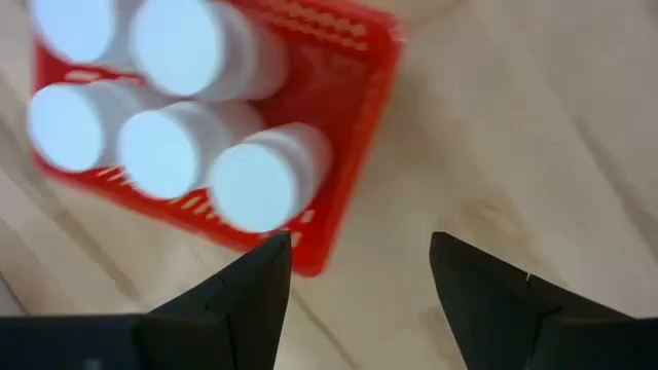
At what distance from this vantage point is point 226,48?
0.415 feet

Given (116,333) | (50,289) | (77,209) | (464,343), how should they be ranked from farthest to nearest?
(50,289) → (77,209) → (464,343) → (116,333)

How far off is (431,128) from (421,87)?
0.077 feet

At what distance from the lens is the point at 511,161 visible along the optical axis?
0.599 ft

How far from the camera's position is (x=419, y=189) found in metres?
0.196

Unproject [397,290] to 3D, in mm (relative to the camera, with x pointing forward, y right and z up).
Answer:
(213, 42, -65)

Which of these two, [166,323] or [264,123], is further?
[264,123]

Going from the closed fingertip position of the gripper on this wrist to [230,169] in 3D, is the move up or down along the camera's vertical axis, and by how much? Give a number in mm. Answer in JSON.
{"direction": "up", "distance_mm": 26}

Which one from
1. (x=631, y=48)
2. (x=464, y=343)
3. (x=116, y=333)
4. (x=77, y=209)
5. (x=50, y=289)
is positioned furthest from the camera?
(x=50, y=289)

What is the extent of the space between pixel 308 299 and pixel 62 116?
6.65 inches

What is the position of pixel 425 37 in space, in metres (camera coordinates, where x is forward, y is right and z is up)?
(0.177, 0.050, 0.080)

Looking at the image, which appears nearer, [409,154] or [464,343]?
[464,343]

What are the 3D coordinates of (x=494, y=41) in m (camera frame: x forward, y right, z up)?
(0.171, 0.084, 0.076)

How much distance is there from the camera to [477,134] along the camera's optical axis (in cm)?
18.3

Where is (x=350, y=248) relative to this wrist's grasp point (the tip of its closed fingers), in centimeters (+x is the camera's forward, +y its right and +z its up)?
(10.3, 0.2, -1.9)

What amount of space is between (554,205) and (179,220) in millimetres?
201

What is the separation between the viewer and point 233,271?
7.5 cm

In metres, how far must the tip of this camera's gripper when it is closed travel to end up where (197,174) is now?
0.075

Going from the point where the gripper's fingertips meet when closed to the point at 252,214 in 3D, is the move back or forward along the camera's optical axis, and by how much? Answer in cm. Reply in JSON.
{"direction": "forward", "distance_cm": 2.5}

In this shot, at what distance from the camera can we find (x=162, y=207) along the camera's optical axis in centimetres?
17.0

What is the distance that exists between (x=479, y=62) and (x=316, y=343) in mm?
206

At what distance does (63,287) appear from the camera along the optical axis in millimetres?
269

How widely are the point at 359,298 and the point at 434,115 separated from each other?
124 mm

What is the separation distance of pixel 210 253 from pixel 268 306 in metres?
0.171

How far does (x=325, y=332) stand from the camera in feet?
0.754

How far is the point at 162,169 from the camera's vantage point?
0.454ft

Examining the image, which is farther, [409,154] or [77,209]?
[77,209]
